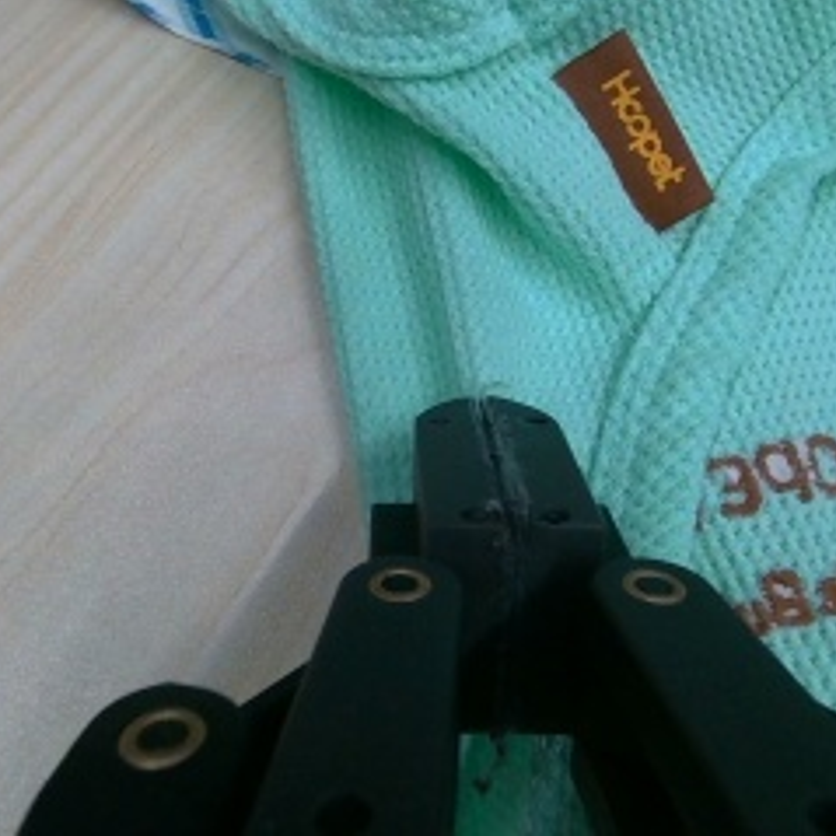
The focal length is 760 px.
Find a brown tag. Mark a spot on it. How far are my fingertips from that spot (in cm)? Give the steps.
Where the fingertips would meet: at (477, 467), depth ~ 11.4 cm
Brown tag: at (606, 78), depth ~ 12.6 cm
Forward = object depth - fingertip depth = 12.6 - 11.4 = 1.2 cm
Right of the fingertips ~ 2.3 cm
Down from the fingertips ~ -6.4 cm
Straight-line distance = sqrt(forward**2 + right**2 + down**2) = sqrt(1.2**2 + 2.3**2 + (-6.4)**2) = 6.9 cm
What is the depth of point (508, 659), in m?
0.076
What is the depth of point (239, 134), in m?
0.137
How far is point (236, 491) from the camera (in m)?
0.114
